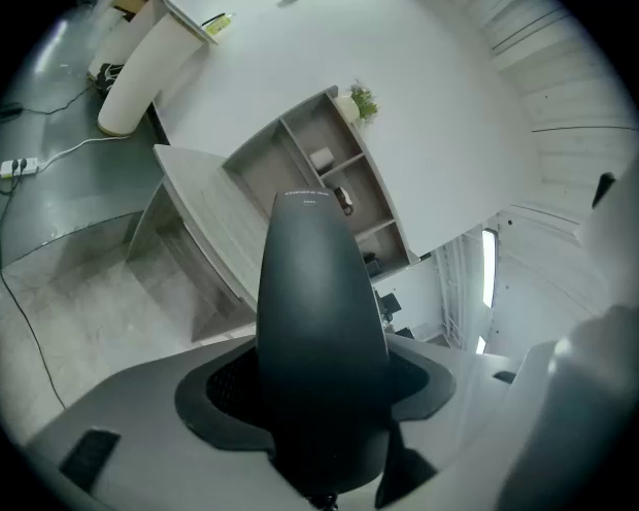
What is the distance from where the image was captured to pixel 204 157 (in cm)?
48.7

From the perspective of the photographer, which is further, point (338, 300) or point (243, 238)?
point (243, 238)

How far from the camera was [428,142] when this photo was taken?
0.61 metres

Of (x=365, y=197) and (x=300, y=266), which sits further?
(x=365, y=197)

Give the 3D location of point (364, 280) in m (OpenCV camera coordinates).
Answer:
(0.027, 0.015, 0.092)

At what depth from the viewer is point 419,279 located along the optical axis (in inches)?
133.04

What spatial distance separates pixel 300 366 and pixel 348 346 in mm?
27

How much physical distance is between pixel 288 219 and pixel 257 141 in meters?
0.72

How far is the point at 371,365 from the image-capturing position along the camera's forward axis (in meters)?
0.07

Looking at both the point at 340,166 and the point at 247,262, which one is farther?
the point at 340,166

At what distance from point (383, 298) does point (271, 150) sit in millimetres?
3592

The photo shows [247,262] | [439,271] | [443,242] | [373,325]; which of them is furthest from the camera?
[439,271]

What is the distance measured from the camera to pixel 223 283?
0.77 meters

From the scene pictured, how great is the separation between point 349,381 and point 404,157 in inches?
36.19

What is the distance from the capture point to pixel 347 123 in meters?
0.51

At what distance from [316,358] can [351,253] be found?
0.06 meters

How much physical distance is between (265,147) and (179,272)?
3.009 feet

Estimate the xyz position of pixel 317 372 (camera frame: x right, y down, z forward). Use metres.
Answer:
(-0.001, 0.059, 0.068)

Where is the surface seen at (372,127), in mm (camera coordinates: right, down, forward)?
(261, -631, 619)

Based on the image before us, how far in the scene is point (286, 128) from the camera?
0.54 metres

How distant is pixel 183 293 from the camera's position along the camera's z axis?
78.2 centimetres

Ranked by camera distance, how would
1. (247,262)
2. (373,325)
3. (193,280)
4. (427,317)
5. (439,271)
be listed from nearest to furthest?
(373,325)
(247,262)
(193,280)
(439,271)
(427,317)

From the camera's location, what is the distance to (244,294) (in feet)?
1.45
